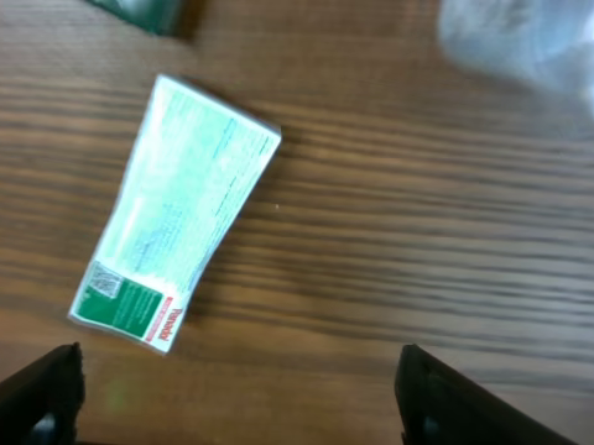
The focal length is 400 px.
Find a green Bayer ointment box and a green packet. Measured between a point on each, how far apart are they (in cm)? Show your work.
Green Bayer ointment box: pixel (204, 146), depth ≈ 15.0 cm
Green packet: pixel (160, 19), depth ≈ 14.2 cm
Offset in the image plane ≈ 4.6 cm
Depth offset = 15.0 - 14.2 = 0.8 cm
Straight-line distance = √(offset in the image plane² + depth offset²) = √(4.6² + 0.8²) = 4.7 cm
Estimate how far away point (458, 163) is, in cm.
17.5
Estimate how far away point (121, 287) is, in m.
0.175
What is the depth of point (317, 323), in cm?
21.4
